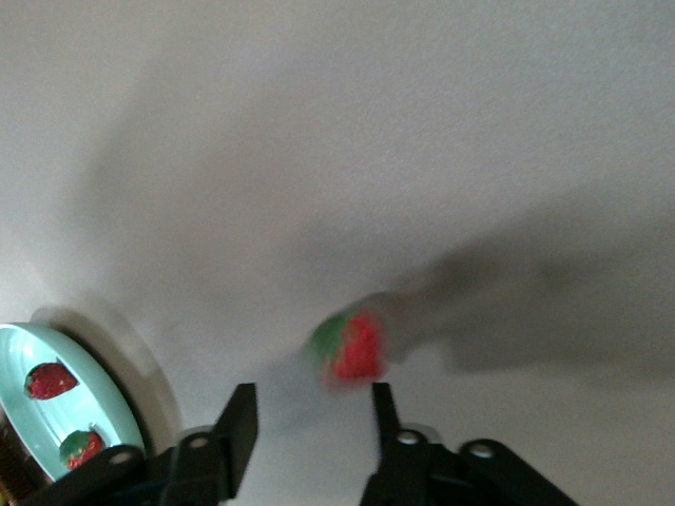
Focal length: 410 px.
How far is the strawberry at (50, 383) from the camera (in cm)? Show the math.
Physical size ≈ 2.8 cm
Opposite edges: (41, 365), (56, 395)
Size in the image = sqrt((56 - 41)^2 + (395 - 365)^2) = 34 px
Depth = focal length * physical size / size in the image = 410 * 2.8 / 34 = 33.8 cm
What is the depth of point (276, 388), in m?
0.236
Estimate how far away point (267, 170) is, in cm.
19.0
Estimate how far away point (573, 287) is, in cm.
14.6
